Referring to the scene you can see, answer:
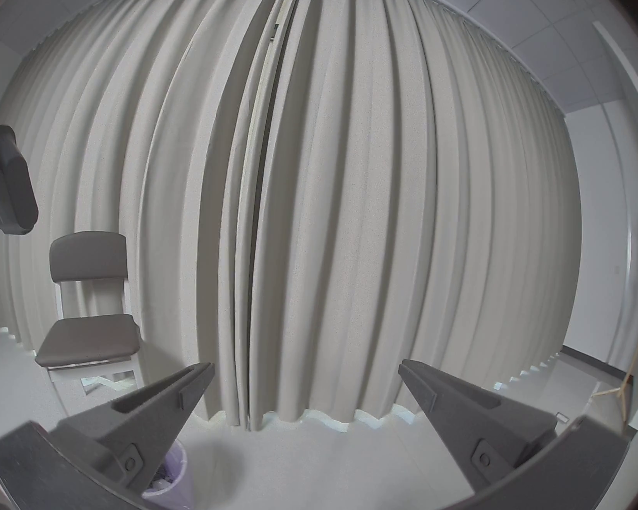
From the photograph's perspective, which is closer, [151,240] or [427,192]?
[151,240]

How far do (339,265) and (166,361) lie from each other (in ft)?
2.628

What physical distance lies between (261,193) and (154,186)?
1.272 feet

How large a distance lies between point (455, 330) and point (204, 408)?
116.3 centimetres

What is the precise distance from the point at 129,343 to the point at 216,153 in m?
0.706

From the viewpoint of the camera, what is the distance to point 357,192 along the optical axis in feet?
2.363

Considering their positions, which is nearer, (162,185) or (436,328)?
(162,185)

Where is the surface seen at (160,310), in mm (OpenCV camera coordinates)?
(-589, 201, 599)

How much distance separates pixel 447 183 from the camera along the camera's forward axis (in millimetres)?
747

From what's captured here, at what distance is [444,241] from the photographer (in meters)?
0.765

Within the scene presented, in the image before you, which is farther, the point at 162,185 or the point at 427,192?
the point at 427,192

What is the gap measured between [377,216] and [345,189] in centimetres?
15.7

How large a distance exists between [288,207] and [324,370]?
67.3cm

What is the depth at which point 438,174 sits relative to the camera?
0.751 metres

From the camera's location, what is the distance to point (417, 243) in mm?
724

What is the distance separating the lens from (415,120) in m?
0.698

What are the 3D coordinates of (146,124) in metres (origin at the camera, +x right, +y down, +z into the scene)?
(-0.691, -0.552, 0.565)

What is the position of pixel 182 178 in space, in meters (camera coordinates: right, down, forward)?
(-0.497, -0.289, 0.621)

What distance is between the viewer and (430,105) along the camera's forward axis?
707mm

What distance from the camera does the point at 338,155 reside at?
69.4cm

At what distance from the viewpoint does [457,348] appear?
0.800 meters
